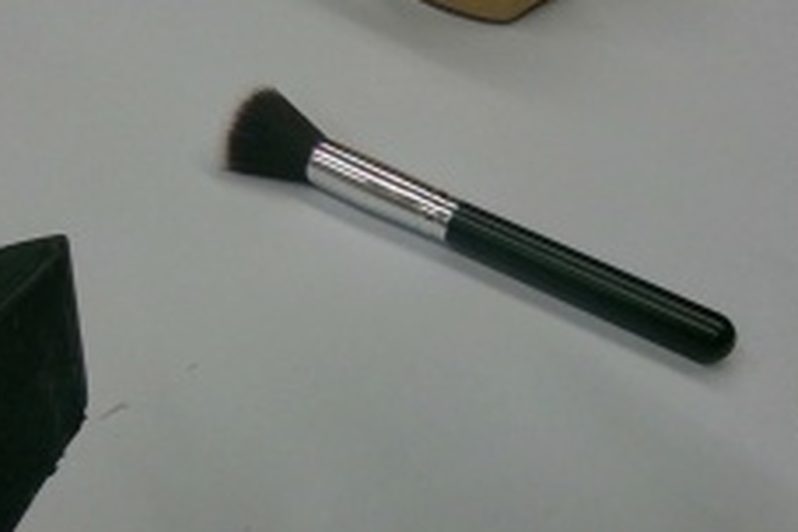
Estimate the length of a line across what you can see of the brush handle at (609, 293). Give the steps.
Real span ~ 7.3 cm
Opposite edges: (449, 222), (730, 347)
Apparent span = sqrt((730 - 449)**2 + (347 - 222)**2) = 308 px
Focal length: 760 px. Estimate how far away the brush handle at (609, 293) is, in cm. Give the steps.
Depth = focal length * real span / apparent span = 760 * 7.3 / 308 = 18.0 cm
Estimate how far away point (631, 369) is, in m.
0.18
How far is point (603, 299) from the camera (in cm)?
18.4
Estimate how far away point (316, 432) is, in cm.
16.6
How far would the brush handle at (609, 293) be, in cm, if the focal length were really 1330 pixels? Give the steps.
Depth = focal length * real span / apparent span = 1330 * 7.3 / 308 = 31.5 cm
